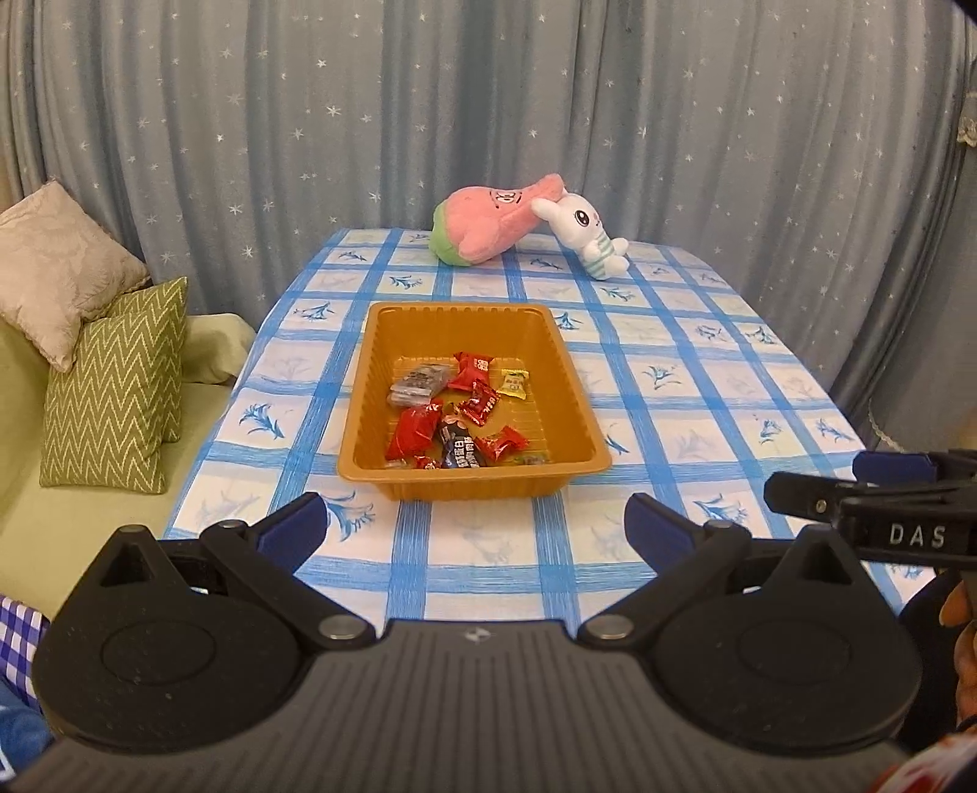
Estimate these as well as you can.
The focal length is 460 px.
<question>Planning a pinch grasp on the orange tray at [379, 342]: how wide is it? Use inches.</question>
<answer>8.5in</answer>
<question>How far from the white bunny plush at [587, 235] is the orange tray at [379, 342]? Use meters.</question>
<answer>0.413m</answer>
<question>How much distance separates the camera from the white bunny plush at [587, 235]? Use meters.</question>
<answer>0.711m</answer>
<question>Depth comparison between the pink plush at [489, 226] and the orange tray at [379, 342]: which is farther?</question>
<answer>the pink plush</answer>
